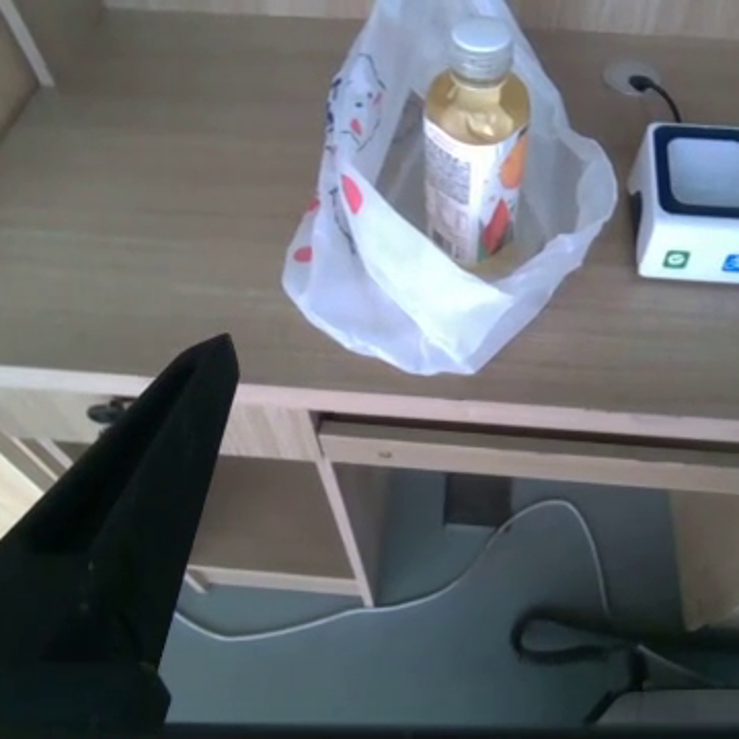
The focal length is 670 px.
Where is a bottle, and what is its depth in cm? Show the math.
Pixel: (477, 101)
Opposite edges: (425, 147), (526, 147)
Span in the image = 526 - 425 = 101 px
True span ≈ 6.7 cm
Distance = focal length * true span / span in the image = 670 * 6.7 / 101 = 44.4 cm
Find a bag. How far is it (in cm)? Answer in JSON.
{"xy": [376, 286], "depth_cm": 46.7}
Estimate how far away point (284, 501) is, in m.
1.052
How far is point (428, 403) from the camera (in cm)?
46.5
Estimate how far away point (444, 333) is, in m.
0.435
